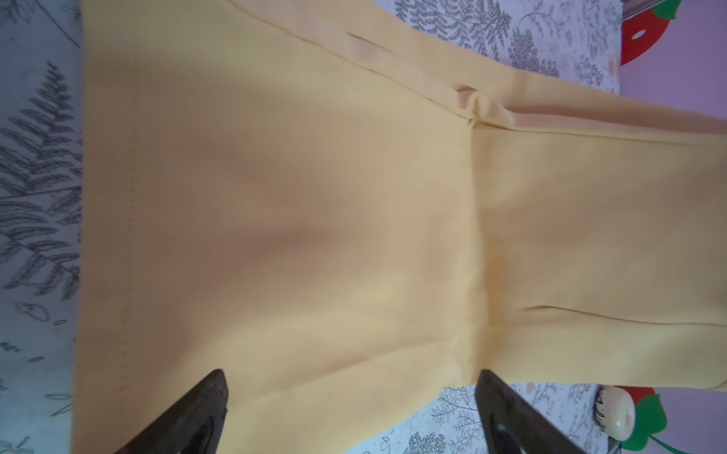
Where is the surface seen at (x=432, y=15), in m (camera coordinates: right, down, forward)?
(0.058, -0.154, 0.189)

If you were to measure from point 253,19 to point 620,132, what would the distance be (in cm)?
24.9

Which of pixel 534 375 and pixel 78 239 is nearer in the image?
pixel 78 239

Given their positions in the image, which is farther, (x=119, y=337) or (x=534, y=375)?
(x=534, y=375)

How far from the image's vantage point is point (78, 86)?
9.7 centimetres

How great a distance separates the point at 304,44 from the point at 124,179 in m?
0.097

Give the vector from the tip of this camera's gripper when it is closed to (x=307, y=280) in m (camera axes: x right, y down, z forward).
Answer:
(-0.023, -0.030, 0.036)

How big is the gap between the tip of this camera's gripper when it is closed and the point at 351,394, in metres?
0.064

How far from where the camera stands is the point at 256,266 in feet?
0.391

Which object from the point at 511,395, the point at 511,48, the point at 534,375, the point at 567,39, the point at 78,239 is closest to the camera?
the point at 511,395

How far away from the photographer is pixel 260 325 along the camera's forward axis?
121mm

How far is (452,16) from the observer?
0.201 meters

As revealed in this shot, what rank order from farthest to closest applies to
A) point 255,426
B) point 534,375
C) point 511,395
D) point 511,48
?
point 511,48 → point 534,375 → point 255,426 → point 511,395

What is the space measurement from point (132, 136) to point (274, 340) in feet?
0.332

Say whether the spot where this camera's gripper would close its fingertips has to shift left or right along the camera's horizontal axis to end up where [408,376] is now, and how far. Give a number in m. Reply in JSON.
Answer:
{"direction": "right", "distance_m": 0.038}

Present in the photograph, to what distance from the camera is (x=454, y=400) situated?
0.714ft

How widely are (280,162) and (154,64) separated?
0.059 metres

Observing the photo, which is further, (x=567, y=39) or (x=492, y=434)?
(x=567, y=39)

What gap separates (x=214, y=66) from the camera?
110mm

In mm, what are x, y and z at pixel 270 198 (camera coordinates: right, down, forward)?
(-40, -17, 122)

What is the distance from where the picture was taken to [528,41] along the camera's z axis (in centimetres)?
26.3

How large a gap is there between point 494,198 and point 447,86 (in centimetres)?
8.6

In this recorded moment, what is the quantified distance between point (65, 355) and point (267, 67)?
0.450 feet

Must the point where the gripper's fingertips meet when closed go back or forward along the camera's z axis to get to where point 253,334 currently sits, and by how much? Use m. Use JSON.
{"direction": "forward", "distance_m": 0.025}

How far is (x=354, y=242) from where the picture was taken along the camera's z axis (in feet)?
0.465

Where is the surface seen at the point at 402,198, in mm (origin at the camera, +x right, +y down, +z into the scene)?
(30, -22, 158)

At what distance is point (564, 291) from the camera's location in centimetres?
18.7
